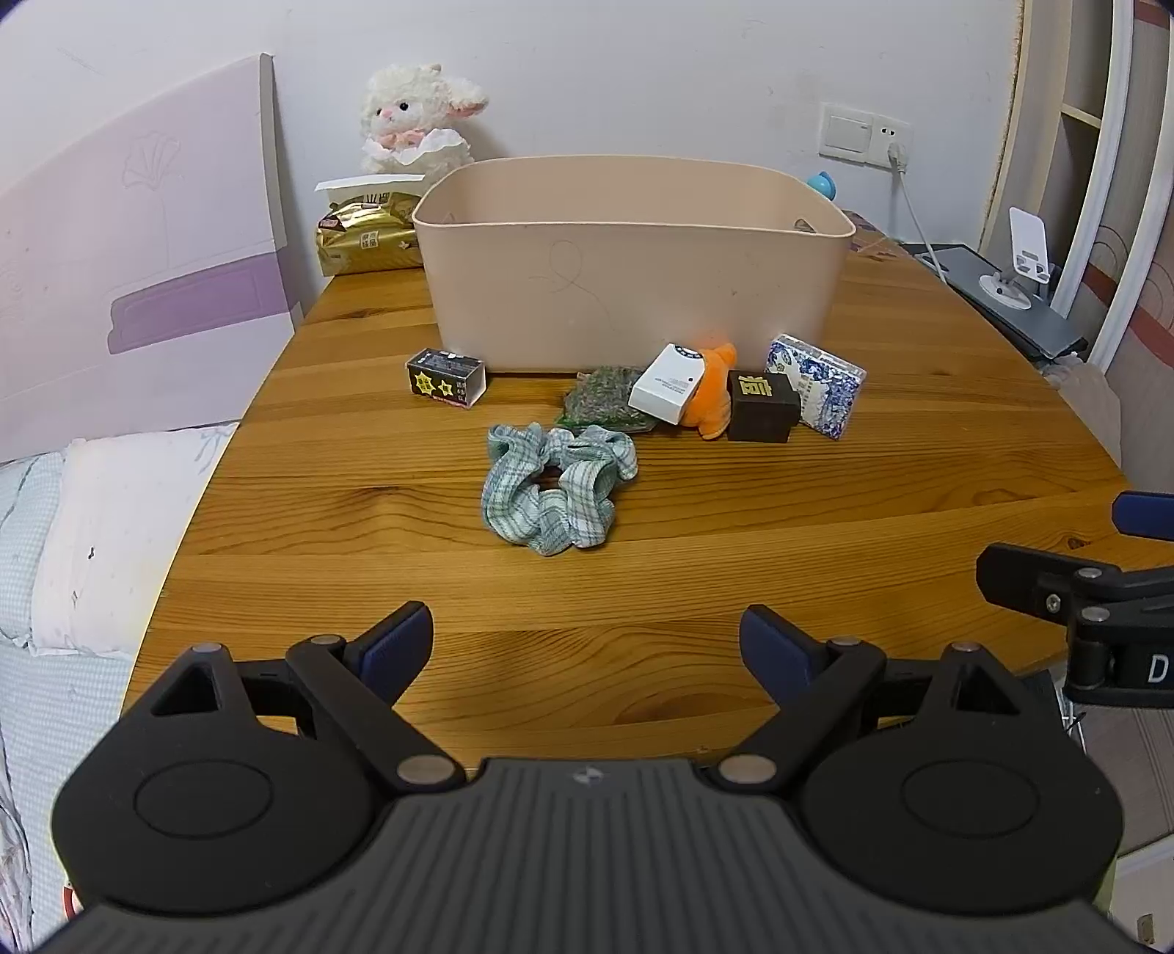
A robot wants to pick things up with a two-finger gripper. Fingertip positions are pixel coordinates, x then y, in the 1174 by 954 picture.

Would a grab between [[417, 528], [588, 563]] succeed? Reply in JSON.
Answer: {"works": false, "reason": "slips"}

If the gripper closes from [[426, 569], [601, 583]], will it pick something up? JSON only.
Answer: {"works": false, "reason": "misses"}

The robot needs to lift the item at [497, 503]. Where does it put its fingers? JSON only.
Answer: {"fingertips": [[465, 497], [632, 483]]}

